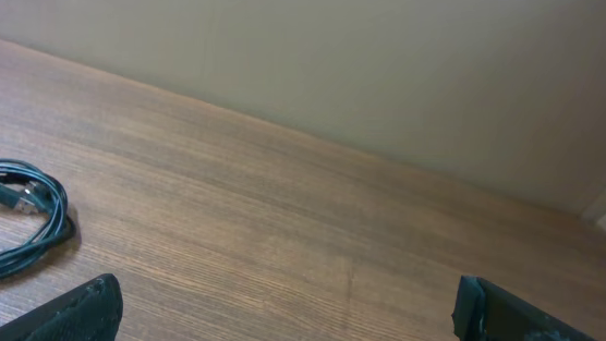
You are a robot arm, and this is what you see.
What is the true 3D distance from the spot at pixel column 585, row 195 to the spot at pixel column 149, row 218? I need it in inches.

28.7 inches.

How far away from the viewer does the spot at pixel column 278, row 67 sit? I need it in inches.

23.3 inches.

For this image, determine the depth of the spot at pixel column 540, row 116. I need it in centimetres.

58.8 centimetres.

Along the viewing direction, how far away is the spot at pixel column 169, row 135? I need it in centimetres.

49.5 centimetres.

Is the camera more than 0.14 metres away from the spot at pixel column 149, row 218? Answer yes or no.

Yes.

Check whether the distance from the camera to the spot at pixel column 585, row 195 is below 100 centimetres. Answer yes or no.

Yes.

